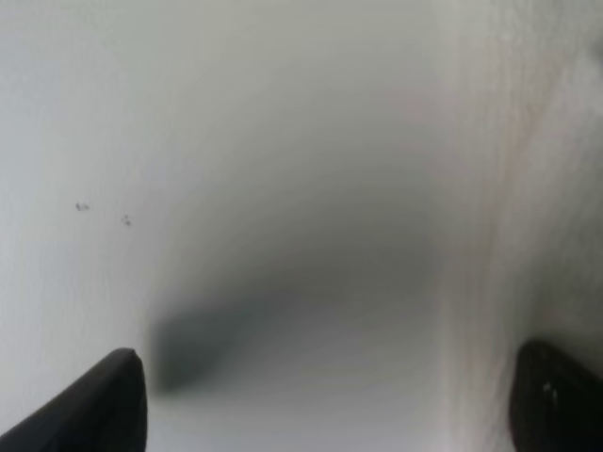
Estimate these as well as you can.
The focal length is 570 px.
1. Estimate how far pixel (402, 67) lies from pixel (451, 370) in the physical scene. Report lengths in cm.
7.0 cm
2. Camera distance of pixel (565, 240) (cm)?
11.7 cm
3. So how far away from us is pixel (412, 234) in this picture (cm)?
12.5 cm
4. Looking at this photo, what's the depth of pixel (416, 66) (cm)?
11.3 cm
